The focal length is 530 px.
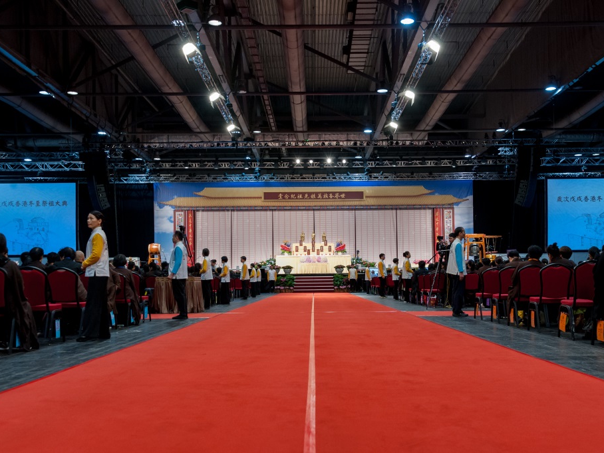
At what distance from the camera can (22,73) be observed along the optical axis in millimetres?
10347

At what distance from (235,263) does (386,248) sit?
23.9 feet

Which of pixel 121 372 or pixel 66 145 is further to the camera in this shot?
pixel 66 145

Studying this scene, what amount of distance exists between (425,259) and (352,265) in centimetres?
391

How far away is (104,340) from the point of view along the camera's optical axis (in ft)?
18.9

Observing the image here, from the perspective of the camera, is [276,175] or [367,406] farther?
[276,175]

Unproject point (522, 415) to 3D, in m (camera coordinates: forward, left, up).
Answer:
(2.31, -0.98, -0.84)

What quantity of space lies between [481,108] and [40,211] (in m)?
15.3

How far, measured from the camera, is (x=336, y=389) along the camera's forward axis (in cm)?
290

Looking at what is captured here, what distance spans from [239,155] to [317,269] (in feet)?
20.3

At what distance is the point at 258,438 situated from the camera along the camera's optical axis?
2.03m

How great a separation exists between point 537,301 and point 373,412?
174 inches

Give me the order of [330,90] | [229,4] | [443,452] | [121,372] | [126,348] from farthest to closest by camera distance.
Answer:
[330,90] → [229,4] → [126,348] → [121,372] → [443,452]

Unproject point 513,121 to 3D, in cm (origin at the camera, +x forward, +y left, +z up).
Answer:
(1436, -583, 289)

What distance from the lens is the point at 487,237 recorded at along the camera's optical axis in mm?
22095

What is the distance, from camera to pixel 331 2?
10.5 metres

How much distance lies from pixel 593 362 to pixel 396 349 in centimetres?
147

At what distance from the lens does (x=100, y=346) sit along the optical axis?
5154 millimetres

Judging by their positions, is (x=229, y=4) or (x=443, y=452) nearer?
(x=443, y=452)

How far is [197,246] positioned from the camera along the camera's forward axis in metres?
25.3

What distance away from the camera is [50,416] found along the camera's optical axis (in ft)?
7.93

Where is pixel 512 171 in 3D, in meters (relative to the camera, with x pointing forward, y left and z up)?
(21.21, -8.55, 2.24)

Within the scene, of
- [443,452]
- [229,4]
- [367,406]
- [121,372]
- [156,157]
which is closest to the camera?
[443,452]
